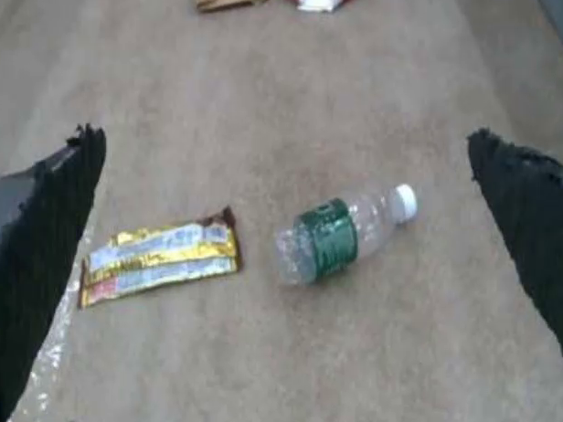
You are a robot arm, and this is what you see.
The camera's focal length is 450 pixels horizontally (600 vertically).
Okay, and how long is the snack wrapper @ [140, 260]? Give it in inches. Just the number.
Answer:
7.8
